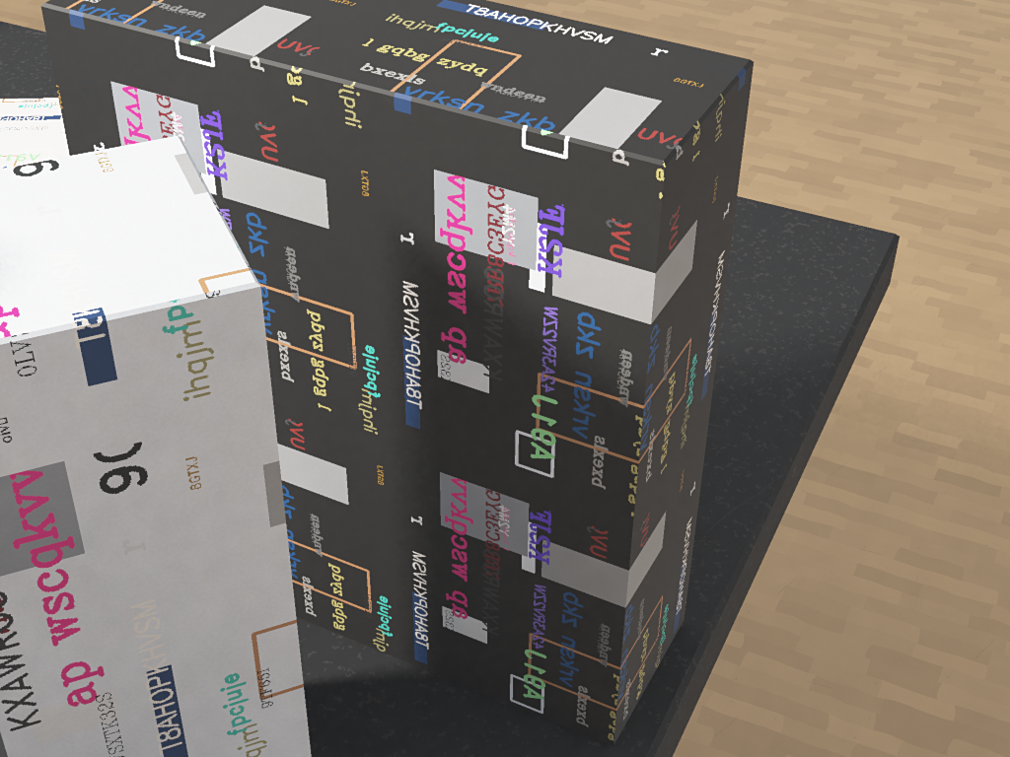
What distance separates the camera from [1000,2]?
2408mm

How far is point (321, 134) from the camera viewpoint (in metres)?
0.367

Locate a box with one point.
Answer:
(460, 308)

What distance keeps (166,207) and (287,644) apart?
0.111m

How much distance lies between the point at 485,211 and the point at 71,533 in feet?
0.395

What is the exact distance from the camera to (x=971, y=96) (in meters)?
2.151

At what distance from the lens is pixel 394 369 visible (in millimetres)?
401

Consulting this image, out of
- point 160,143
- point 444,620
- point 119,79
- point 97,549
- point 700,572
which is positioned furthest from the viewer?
point 700,572

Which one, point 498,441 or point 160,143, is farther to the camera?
point 498,441

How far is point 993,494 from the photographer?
1.482m

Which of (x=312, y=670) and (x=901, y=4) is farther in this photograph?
(x=901, y=4)

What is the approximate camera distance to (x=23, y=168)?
13.06 inches

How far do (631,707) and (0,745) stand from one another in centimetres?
19.0

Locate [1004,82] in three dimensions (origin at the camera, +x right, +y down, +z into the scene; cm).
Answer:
(73.0, -43.3, 218.6)

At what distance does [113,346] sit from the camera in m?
0.292

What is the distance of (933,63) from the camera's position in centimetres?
223.2

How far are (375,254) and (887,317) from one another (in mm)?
1417

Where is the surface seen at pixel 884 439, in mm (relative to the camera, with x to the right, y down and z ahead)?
(392, 63, 1546)
